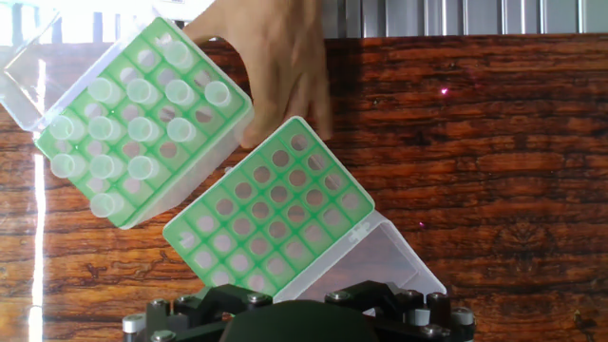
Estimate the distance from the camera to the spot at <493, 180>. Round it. 0.43 m.
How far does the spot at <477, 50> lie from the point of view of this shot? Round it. 0.43 m or so.
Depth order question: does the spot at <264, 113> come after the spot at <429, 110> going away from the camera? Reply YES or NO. NO.
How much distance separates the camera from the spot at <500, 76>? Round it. Roughly 0.43 m from the viewpoint.
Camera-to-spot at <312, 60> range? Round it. Its depth is about 0.36 m.
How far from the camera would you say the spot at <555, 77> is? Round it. It's 0.43 m away.
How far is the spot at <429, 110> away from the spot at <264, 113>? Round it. 0.18 m or so.
